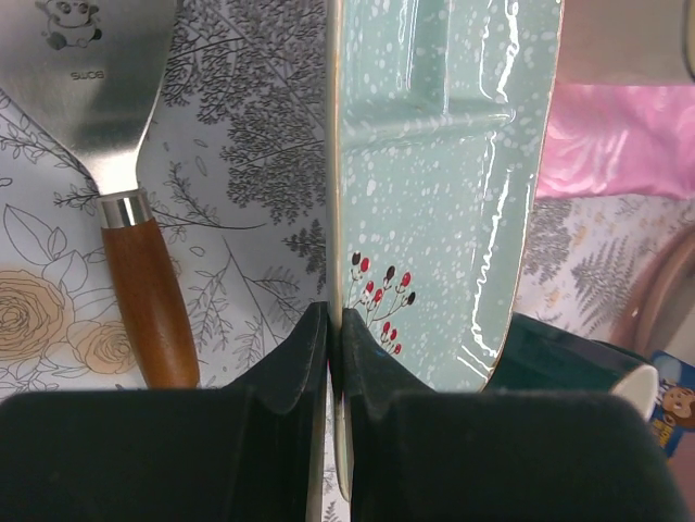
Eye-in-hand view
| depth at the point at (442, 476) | 0.033 m |
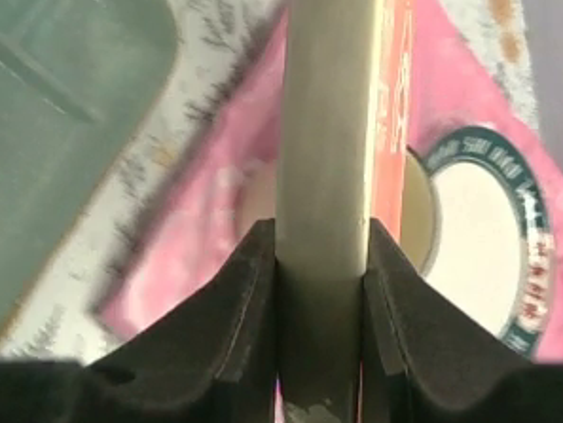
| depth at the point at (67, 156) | 0.355 m |
